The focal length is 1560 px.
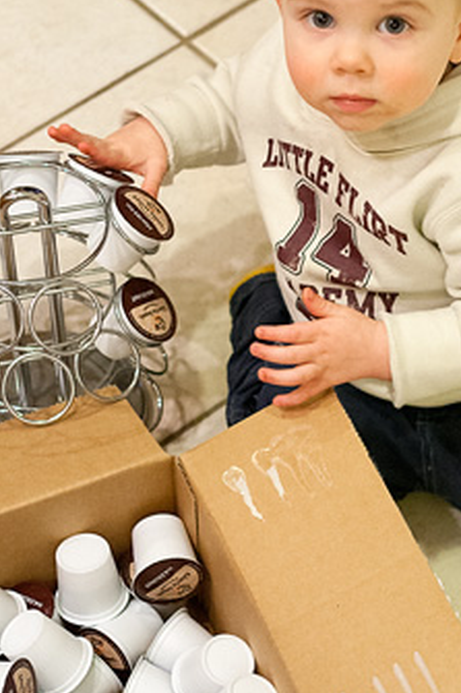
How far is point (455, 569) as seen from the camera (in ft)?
4.01

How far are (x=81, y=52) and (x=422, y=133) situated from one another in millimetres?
543

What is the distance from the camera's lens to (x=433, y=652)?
940 millimetres

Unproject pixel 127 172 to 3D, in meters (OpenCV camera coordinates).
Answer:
(-0.08, -0.13, 1.14)

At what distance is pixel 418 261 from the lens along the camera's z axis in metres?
1.09

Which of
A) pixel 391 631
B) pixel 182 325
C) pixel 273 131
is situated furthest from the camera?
pixel 182 325

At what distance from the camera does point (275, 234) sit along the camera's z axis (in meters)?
1.16

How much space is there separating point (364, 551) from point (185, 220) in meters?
0.51

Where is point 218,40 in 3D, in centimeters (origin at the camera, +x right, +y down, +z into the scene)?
(-1, -29, 149)

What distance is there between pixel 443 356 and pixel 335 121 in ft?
0.58

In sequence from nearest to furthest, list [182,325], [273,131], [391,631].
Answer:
[391,631]
[273,131]
[182,325]

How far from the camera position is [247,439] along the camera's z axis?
39.8 inches

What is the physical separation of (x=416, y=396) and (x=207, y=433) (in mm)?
266

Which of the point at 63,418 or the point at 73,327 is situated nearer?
the point at 63,418

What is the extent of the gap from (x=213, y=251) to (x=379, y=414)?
27cm

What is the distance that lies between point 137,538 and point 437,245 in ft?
0.95

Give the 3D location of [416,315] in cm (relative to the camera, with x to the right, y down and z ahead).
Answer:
(13, -2, 106)

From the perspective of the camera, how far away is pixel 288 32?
38.7 inches

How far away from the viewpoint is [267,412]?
102cm

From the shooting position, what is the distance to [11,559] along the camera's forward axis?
1.06 metres

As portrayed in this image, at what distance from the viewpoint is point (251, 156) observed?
3.85 ft

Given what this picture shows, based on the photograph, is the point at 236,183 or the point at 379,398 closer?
the point at 379,398

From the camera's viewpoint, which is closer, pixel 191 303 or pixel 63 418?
pixel 63 418
